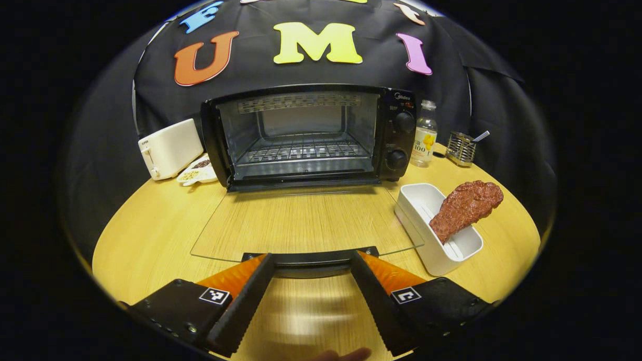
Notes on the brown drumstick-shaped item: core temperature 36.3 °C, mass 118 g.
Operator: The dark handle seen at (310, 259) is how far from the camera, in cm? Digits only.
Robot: 14.0
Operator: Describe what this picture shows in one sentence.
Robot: A gripper faces a black toaster oven with its door down on a table, with a white container holding a brown drumstick-shaped item to the right and colourful letters on a dark cloth behind.
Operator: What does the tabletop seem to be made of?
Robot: It seems to be made of light-coloured wood.
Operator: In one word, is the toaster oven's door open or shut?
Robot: Open
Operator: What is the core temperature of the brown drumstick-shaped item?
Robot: 36.3 °C
